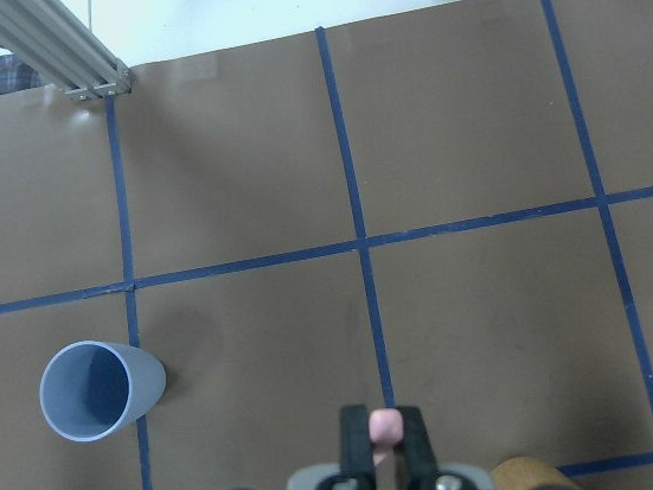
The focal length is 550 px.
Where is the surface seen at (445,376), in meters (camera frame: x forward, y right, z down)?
(0.521, 0.112, 0.125)

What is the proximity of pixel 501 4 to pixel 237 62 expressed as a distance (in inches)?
11.31

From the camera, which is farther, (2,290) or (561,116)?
(2,290)

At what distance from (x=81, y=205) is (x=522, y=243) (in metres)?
0.457

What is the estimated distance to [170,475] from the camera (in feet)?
1.761

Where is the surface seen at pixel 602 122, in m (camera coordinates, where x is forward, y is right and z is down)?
(0.543, 0.276, -0.122)

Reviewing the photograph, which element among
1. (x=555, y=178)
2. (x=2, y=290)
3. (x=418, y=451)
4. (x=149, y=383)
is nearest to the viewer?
(x=418, y=451)

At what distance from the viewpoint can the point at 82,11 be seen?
2.354 feet

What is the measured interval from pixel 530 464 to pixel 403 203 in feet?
0.863

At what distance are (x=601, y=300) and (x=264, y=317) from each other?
1.062 ft

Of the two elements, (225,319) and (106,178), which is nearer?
(225,319)

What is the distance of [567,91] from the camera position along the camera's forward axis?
552mm

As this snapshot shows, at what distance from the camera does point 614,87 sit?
0.547m

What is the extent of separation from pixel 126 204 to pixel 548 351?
44.9 cm

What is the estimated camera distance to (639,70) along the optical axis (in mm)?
547

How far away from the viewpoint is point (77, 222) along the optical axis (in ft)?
1.934

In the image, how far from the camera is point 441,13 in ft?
1.906

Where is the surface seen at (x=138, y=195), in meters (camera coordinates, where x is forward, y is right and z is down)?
(0.586, -0.199, -0.053)

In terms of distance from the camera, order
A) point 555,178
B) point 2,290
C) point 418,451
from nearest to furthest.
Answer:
1. point 418,451
2. point 555,178
3. point 2,290

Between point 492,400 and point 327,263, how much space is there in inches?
7.98

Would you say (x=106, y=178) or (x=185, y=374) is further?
(x=106, y=178)

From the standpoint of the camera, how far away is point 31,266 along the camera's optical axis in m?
0.588

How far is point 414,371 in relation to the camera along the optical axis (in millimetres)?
525
